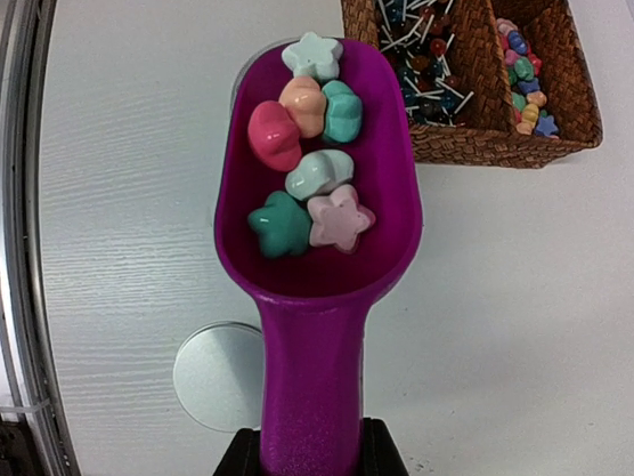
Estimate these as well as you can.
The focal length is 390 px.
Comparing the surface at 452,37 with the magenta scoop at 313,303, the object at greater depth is the surface at 452,37.
